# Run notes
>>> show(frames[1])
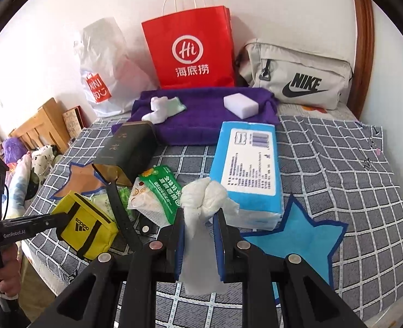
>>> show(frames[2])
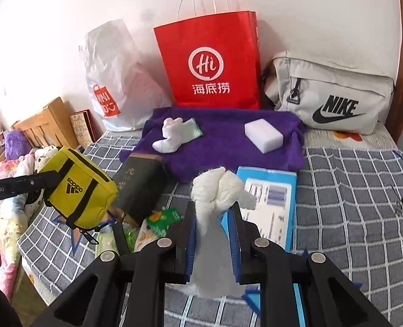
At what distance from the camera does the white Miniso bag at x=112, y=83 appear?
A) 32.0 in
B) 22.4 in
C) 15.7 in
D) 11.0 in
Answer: C
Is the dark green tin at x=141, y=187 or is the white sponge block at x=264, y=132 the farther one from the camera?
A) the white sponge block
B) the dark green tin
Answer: A
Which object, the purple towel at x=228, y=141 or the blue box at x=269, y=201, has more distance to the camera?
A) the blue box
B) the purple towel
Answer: B
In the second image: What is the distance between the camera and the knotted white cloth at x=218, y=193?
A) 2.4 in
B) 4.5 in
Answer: B
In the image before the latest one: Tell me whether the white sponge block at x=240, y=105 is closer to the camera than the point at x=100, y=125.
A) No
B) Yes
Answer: B
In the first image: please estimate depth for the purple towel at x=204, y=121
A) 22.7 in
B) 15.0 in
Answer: B
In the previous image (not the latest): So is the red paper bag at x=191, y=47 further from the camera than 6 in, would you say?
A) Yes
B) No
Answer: A
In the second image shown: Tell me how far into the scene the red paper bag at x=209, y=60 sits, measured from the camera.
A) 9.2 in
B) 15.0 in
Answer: B
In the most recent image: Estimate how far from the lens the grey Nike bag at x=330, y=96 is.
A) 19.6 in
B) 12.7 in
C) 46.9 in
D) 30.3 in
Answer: B
